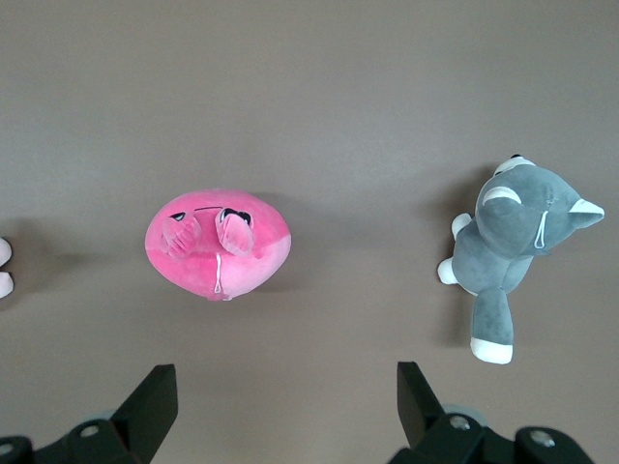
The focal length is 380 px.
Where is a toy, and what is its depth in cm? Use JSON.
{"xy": [216, 241], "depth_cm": 42.5}
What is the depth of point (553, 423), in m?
0.62
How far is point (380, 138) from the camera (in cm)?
56.8
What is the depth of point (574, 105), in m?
0.56
